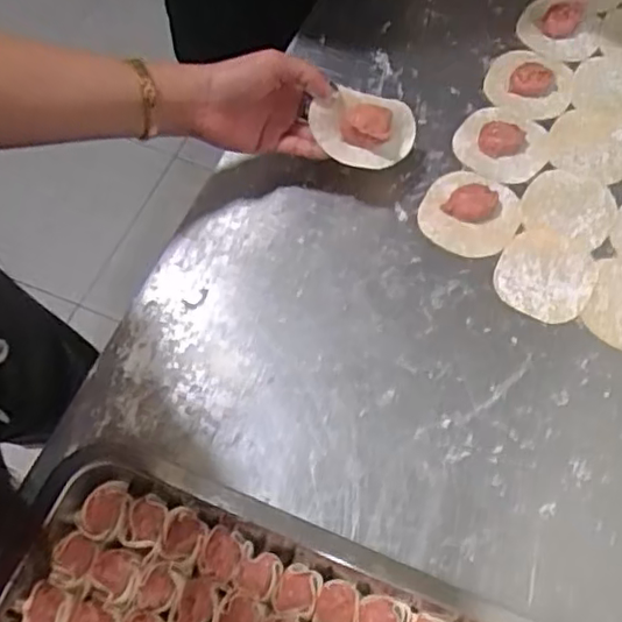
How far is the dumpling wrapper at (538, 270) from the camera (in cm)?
58.7
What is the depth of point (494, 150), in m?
0.637
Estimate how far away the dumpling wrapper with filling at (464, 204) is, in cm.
59.9
